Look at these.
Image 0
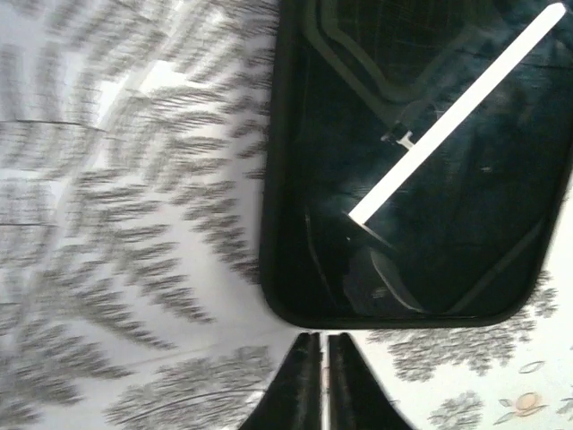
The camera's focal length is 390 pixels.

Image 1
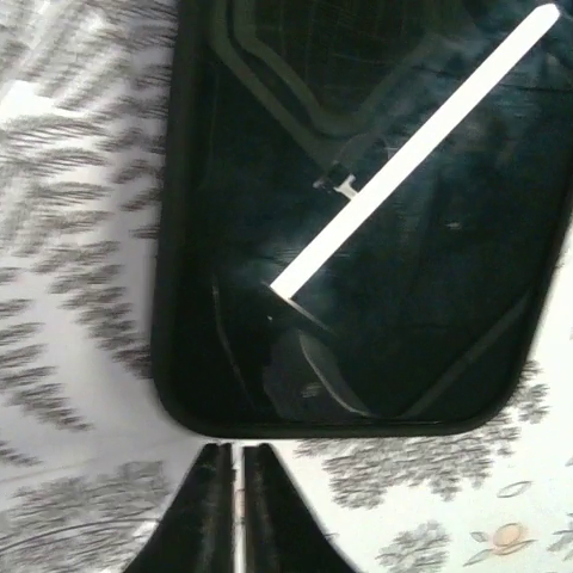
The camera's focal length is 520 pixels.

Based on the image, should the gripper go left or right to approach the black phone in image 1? right
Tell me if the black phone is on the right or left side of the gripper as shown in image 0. right
